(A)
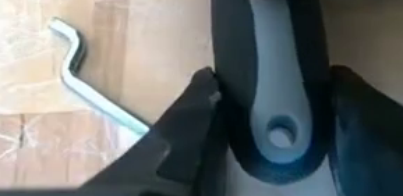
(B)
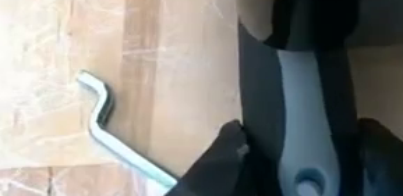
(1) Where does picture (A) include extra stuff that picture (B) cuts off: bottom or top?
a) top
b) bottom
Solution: b
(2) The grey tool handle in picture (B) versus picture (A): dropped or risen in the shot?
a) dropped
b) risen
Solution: a
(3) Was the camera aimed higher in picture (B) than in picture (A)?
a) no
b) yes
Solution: b
